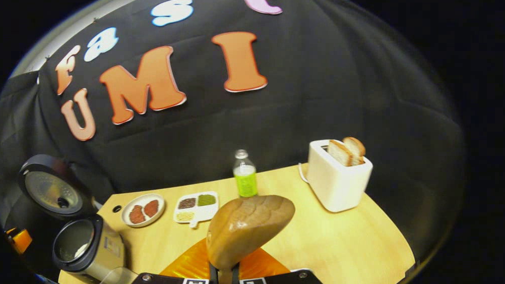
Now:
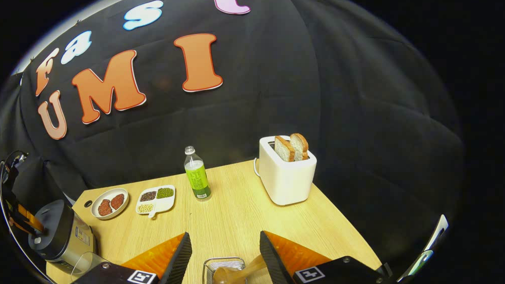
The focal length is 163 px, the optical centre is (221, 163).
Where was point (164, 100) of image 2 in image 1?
[204, 100]
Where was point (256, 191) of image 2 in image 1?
[307, 198]
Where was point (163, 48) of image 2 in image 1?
[201, 45]
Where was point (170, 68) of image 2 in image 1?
[209, 67]
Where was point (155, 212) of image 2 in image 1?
[197, 221]
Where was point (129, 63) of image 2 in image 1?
[165, 60]
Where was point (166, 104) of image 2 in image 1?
[206, 104]
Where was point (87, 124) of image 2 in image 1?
[118, 124]
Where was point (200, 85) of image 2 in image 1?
[244, 85]
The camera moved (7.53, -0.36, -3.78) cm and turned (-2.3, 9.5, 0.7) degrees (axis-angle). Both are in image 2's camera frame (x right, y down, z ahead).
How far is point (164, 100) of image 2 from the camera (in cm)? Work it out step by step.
Same point in image 1: (204, 100)
Lens distortion: too large to triangulate
Estimated depth: about 59.4 cm
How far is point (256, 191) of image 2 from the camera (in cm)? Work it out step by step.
Same point in image 1: (307, 198)
Lens distortion: too large to triangulate
Estimated depth: about 53.9 cm
